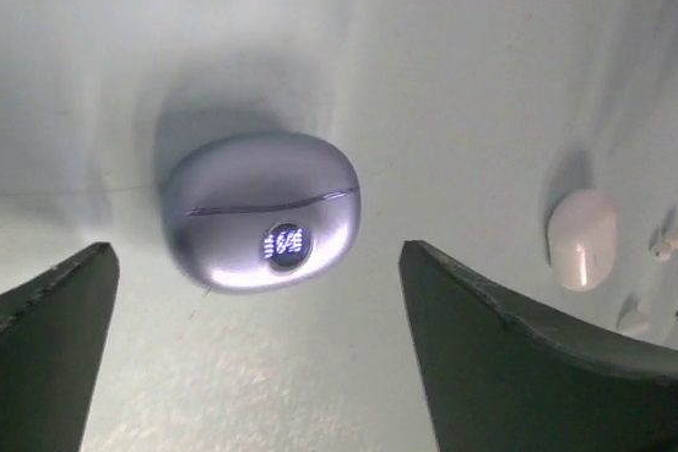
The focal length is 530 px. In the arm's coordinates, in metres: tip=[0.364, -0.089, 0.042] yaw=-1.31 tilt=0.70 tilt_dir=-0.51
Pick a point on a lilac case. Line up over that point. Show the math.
Lilac case: pixel (260, 210)
Where the gripper would land: (242, 242)
Gap right in the picture ≈ 0.007 m
Gap up in the picture ≈ 0.008 m
Picture right, in the arm's axes = (cos(yaw), sin(yaw)) = (cos(-1.31), sin(-1.31)) = (0.258, -0.966)
Picture up, in the arm's axes = (-sin(yaw), cos(yaw)) = (0.966, 0.258)
Move = gap right · picture right + gap up · picture up = 0.007 · (0.258, -0.966) + 0.008 · (0.966, 0.258) = (0.010, -0.005) m
New position = tip + move = (0.364, -0.089) + (0.010, -0.005) = (0.374, -0.094) m
Distance to move = √(0.010² + (-0.005)²) = 0.011 m
Lined up before moving (within 0.02 m)? 0.011 < 0.02, so yes
